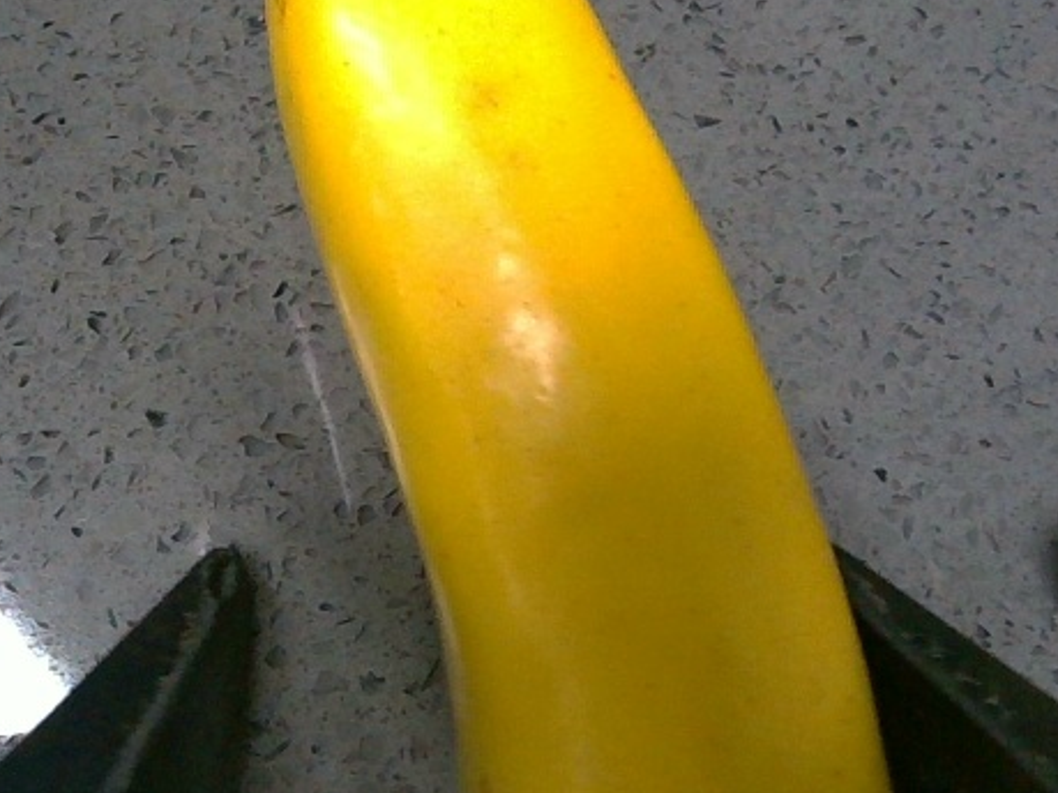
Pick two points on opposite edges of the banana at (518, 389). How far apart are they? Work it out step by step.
True size ≈ 3.4 cm
Endpoints: (380, 420), (751, 337)
Size in the image = √((751 − 380)² + (420 − 337)²) = 380 px
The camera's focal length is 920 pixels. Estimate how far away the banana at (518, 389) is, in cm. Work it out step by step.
Depth = focal length × true size ÷ size in the image = 920 × 3.4 ÷ 380 = 8.2 cm
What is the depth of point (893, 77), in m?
0.141
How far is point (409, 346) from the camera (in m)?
0.080
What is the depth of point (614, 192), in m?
0.079
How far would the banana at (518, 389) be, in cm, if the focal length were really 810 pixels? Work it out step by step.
Depth = focal length × true size ÷ size in the image = 810 × 3.4 ÷ 380 = 7.2 cm
